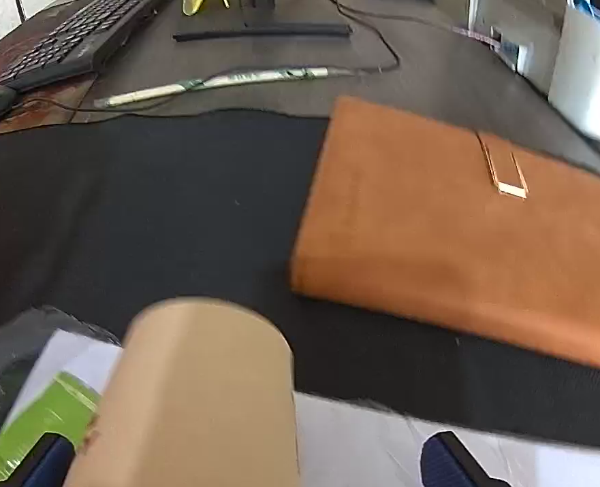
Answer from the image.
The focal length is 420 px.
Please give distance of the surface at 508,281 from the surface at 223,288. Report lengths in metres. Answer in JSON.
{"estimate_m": 0.130}
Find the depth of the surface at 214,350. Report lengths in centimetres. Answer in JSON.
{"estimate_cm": 10.2}
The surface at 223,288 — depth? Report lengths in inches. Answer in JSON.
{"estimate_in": 7.3}
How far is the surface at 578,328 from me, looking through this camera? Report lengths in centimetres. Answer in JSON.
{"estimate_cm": 16.1}
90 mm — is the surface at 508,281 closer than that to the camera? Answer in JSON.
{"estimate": false}
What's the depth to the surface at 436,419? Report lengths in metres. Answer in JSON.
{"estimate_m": 0.147}
